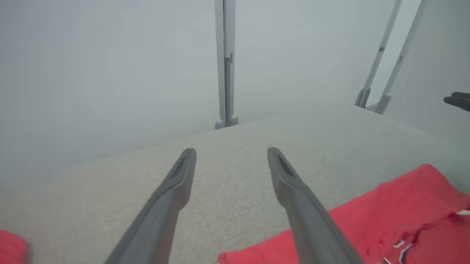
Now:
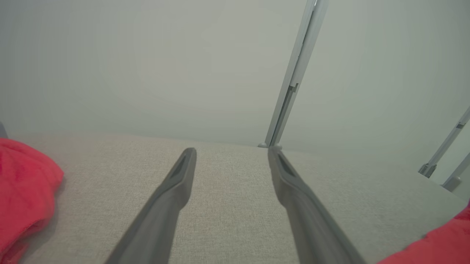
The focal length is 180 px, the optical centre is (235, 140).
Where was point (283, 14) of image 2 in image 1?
out of view
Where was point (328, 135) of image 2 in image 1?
[275, 93]
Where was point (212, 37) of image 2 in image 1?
[124, 30]
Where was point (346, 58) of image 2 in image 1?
[269, 14]
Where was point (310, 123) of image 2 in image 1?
[256, 87]
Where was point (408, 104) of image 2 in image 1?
[335, 42]
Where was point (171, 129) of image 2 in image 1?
[122, 139]
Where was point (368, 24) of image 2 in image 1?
out of view
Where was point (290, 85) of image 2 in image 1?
[225, 56]
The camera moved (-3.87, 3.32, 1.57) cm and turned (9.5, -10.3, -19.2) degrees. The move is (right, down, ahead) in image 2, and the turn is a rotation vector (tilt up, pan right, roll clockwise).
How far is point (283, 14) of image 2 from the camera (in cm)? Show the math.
Match in image 1: out of view, so can't triangulate
Depth ≈ 54.7 cm
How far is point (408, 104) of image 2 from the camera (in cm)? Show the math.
Match in image 1: (335, 42)
Lens distortion: too large to triangulate
Depth ≈ 75.3 cm
